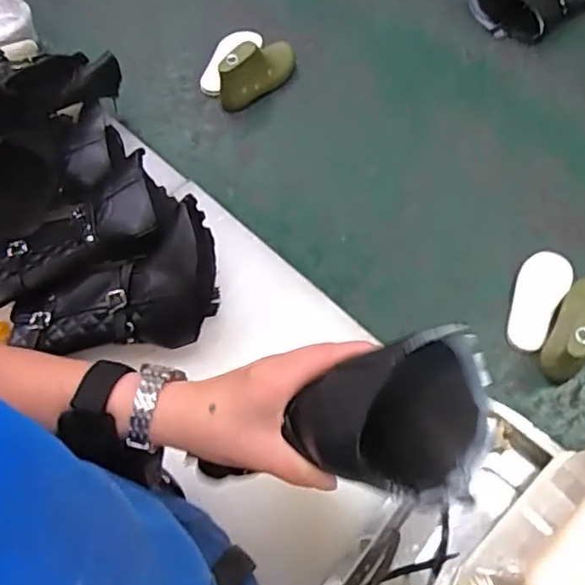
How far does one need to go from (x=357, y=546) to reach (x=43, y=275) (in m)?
0.392

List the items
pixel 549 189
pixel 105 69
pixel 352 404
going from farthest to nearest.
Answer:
pixel 549 189, pixel 105 69, pixel 352 404

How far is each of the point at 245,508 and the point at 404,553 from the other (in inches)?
5.71

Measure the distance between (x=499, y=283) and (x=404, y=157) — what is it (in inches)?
8.47

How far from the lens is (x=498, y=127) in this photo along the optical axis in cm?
80.4

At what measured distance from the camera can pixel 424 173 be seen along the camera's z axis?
0.784 m

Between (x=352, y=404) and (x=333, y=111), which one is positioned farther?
(x=333, y=111)

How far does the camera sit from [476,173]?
0.773 metres

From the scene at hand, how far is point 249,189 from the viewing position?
0.759 metres

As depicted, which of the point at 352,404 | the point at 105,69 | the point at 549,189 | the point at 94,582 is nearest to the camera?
the point at 94,582

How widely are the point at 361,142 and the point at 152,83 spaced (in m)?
0.330

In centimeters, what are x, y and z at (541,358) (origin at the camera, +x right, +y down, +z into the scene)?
(27.0, 7.1, 64.1)

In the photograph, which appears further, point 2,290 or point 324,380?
point 2,290

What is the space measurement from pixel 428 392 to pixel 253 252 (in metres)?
0.333

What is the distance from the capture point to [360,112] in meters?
0.810

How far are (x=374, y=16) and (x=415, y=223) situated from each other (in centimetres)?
35.6

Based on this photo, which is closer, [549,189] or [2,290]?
[2,290]

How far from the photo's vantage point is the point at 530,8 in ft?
2.796

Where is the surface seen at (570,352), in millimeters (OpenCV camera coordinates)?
(283, 61, 602)

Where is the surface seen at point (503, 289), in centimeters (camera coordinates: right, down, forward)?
(25.1, -0.3, 70.1)

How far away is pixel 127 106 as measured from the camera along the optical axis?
84.6cm

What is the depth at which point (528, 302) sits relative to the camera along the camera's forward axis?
687 millimetres

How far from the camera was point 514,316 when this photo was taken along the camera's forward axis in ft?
2.232
